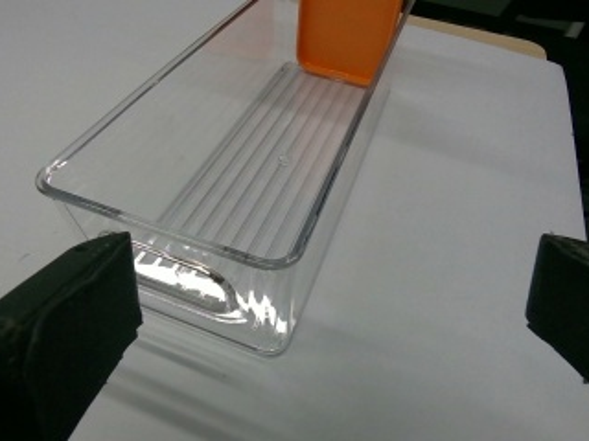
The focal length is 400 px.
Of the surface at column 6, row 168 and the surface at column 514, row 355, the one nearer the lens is the surface at column 514, row 355.
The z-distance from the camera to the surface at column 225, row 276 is 14.2 cm.
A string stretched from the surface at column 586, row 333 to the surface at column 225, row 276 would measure 10.4 cm.
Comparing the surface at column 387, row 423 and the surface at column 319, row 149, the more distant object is the surface at column 319, row 149.
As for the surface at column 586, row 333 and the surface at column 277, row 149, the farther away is the surface at column 277, row 149.
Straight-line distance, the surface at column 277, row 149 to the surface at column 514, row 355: 18.0 cm.
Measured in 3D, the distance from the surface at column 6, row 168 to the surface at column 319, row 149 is 19.8 cm.
